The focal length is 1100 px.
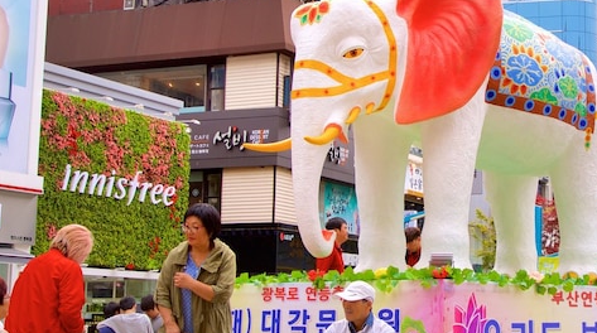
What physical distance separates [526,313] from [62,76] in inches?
786

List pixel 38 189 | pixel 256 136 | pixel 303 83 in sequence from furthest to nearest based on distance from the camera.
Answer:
pixel 256 136 > pixel 38 189 > pixel 303 83

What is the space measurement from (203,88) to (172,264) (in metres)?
24.4

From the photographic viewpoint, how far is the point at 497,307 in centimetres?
835

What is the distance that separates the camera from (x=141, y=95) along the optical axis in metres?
28.5

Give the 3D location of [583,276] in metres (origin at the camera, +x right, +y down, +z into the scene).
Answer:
(2.42, 0.94, 9.21)

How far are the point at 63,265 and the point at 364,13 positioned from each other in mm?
3461

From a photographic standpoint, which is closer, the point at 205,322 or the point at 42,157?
the point at 205,322

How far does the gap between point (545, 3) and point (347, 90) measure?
55.2m

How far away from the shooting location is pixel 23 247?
22.5m

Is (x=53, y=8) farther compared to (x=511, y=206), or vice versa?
(x=53, y=8)

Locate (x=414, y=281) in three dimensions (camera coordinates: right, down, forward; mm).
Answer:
(851, 848, 8079)

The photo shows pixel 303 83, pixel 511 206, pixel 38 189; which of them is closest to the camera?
pixel 303 83

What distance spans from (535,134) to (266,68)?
66.5ft

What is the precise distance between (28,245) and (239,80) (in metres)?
9.14

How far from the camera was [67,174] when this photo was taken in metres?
24.3

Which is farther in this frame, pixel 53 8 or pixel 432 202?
pixel 53 8

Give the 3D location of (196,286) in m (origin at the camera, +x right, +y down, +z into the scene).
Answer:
(-0.59, 0.70, 6.56)

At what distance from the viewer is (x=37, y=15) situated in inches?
876

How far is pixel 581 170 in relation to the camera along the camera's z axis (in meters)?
10.1

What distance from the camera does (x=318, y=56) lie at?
855cm

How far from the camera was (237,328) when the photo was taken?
917cm

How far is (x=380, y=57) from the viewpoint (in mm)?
8696
